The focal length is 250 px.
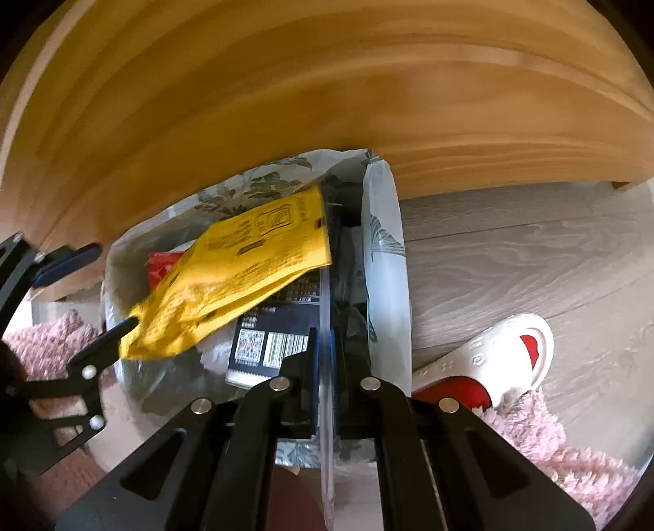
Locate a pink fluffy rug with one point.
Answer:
(563, 461)

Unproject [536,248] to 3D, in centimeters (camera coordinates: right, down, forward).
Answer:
(29.5, -3.1, 26.0)

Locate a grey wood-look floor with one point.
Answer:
(531, 253)

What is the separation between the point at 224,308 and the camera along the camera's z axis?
0.123 meters

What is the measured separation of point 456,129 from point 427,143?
2.7 cm

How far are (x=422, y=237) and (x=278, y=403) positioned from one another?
26.6 centimetres

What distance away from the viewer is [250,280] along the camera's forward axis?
11.8cm

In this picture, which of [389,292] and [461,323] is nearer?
[389,292]

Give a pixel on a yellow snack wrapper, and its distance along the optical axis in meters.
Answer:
(245,266), 0.123 meters

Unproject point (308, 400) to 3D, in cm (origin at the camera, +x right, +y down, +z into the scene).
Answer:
(-0.5, 4.1, 7.2)

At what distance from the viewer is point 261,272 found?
11.8cm

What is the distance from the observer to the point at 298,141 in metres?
0.141

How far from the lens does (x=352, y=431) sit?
0.065 meters

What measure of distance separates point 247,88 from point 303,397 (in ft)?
0.424

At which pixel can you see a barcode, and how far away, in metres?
(272, 340), 0.124 metres

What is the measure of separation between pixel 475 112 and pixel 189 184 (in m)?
0.206

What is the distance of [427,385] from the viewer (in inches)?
8.55

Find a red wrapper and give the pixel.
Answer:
(162,263)

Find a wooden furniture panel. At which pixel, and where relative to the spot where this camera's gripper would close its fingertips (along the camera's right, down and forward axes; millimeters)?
(327, 82), offset (0, -125, -35)

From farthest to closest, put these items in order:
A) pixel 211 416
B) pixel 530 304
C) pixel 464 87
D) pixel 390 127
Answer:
pixel 530 304 > pixel 390 127 > pixel 464 87 > pixel 211 416

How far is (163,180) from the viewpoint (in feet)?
0.476

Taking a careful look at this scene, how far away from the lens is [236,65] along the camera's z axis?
0.075 m

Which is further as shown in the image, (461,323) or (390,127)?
(461,323)
